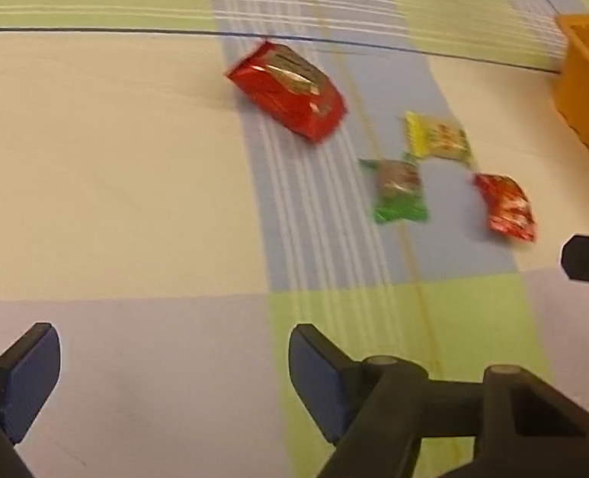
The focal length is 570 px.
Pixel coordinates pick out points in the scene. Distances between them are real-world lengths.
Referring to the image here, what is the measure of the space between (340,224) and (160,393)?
0.402ft

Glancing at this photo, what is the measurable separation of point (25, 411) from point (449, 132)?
0.292 meters

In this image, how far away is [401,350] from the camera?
254 mm

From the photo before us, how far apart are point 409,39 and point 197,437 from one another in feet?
1.011

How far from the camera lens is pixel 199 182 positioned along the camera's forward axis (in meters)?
0.269

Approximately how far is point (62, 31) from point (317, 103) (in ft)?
0.504

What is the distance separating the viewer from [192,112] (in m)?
0.291

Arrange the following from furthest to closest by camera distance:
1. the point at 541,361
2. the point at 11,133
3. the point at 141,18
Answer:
the point at 141,18 → the point at 541,361 → the point at 11,133

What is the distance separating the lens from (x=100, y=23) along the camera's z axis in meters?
0.308

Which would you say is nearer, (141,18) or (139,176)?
(139,176)

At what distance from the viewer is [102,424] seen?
197 mm

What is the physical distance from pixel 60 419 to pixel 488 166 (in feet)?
0.912

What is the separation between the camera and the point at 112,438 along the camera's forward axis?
0.644 ft

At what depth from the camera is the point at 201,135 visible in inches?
11.22

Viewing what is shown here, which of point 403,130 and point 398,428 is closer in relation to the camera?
point 398,428

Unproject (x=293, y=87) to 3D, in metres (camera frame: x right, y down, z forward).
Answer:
(0.001, -0.077, 0.287)

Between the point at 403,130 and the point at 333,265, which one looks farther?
the point at 403,130

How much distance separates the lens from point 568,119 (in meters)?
0.398

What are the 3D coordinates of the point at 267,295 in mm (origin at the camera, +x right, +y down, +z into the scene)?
(-11, 25, 249)

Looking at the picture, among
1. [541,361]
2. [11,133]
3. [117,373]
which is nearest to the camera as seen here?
[117,373]

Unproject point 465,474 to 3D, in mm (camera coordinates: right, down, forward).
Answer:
(23, 30, 68)

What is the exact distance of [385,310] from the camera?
0.263 metres

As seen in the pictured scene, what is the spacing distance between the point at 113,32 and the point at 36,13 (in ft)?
0.168
